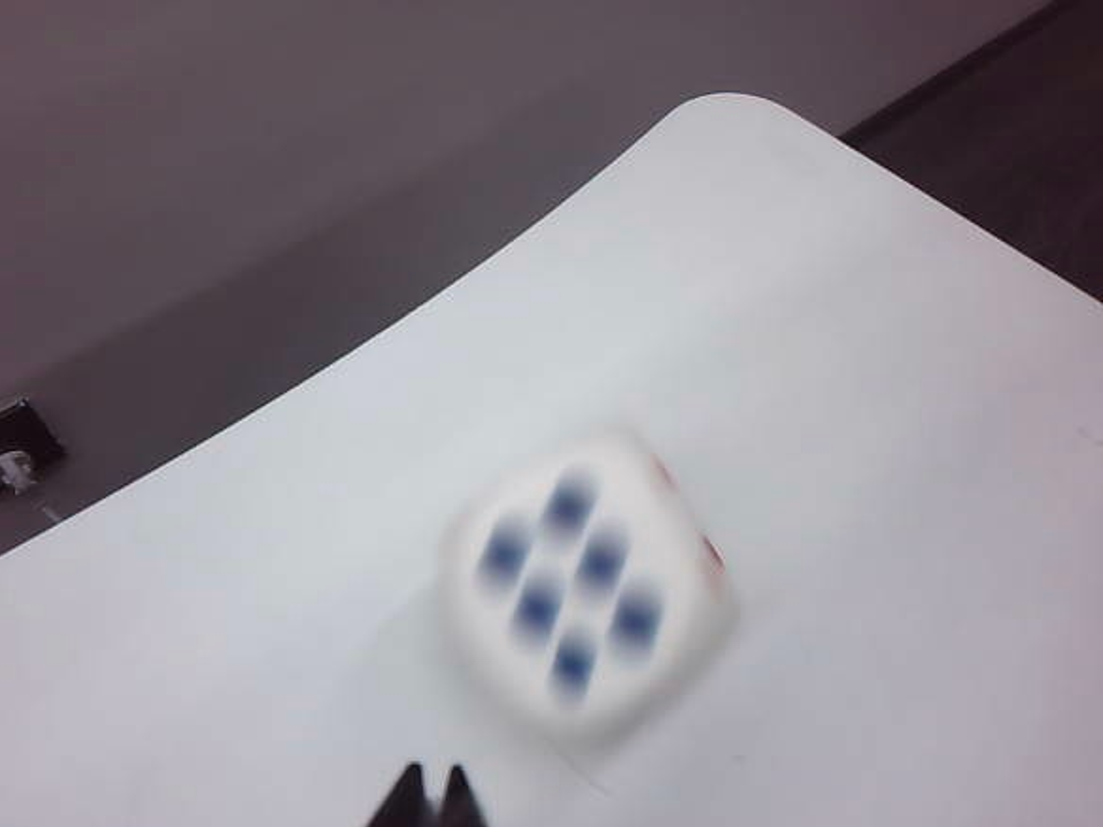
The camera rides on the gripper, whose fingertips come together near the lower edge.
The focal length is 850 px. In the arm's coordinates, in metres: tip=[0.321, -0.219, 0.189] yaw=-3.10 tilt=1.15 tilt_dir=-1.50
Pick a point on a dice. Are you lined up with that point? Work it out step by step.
Dice: pixel (584, 599)
Where the gripper would land if lowered straight down: below the image
Error right in the image ≈ 0.025 m
Error up in the image ≈ 0.143 m
Image right, in the arm's axes = (cos(yaw), sin(yaw)) = (cos(-3.10), sin(-3.10)) = (-0.999, -0.042)
Image up, in the arm's axes = (-sin(yaw), cos(yaw)) = (0.042, -0.999)
Move = error right · image right + error up · image up = 0.025 · (-0.999, -0.042) + 0.143 · (0.042, -0.999) = (-0.019, -0.144) m
Target = tip + move = (0.321, -0.219) + (-0.019, -0.144) = (0.302, -0.363) m
Length of the move = √((-0.019)² + (-0.144)²) = 0.145 m
Lined up (within 0.02 m)? 0.145 ≥ 0.02, so no
